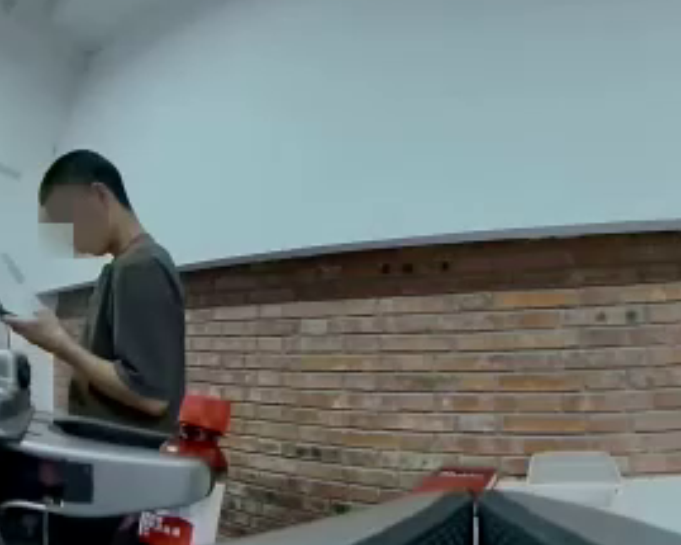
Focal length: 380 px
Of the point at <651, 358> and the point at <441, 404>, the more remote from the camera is the point at <441, 404>.
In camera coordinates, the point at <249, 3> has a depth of 1.39 m.
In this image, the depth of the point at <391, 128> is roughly 1.01 m.
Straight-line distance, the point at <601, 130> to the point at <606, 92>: 0.11 m.
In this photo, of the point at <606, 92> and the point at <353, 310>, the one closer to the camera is the point at <606, 92>.
